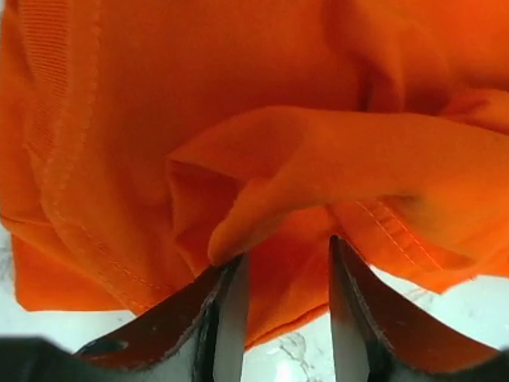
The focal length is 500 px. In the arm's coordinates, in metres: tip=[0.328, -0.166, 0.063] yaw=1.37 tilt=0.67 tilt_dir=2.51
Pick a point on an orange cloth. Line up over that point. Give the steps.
Orange cloth: at (421, 72)
Spot straight below the gripper: (271, 235)
Gap right in the image ≈ 0.057 m
Gap up in the image ≈ 0.051 m
Image right, in the arm's axes = (cos(yaw), sin(yaw)) = (cos(1.37), sin(1.37)) = (0.199, 0.980)
Image up, in the arm's axes = (-sin(yaw), cos(yaw)) = (-0.980, 0.199)
Move = gap right × image right + gap up × image up = 0.057 × (0.199, 0.980) + 0.051 × (-0.980, 0.199) = (-0.039, 0.066) m
New position = tip + move = (0.328, -0.166) + (-0.039, 0.066) = (0.289, -0.100) m
Length of the move = √((-0.039)² + 0.066²) = 0.077 m
Already lined up (within 0.02 m)? 0.077 ≥ 0.02, so no
